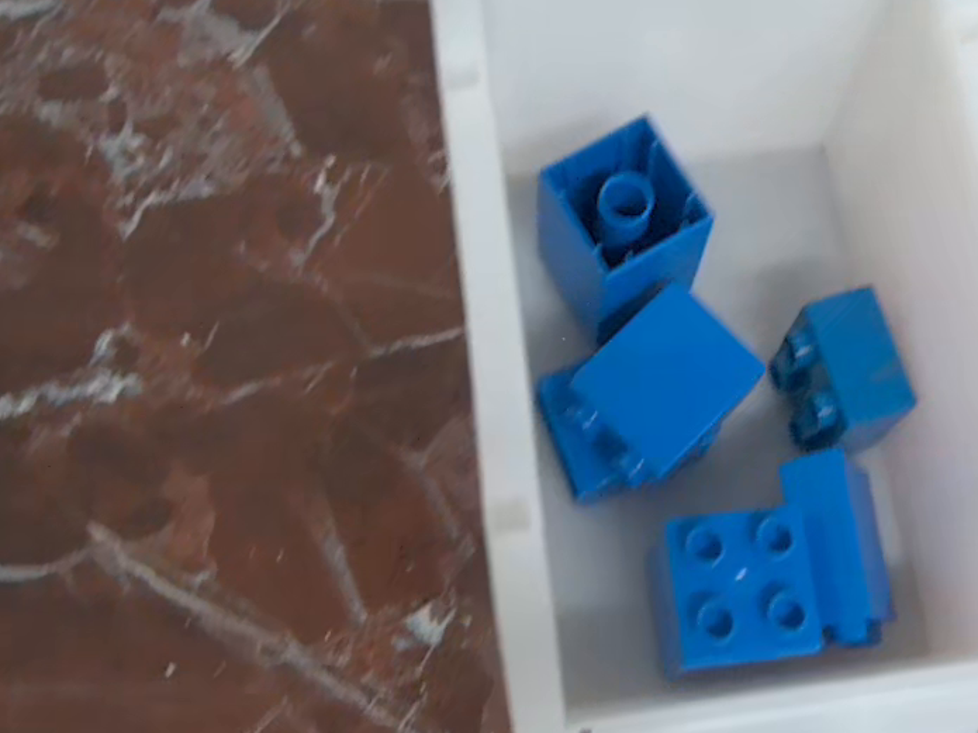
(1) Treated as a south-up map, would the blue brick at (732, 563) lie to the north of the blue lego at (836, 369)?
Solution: Yes
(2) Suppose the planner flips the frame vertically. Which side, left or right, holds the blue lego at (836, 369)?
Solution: Right
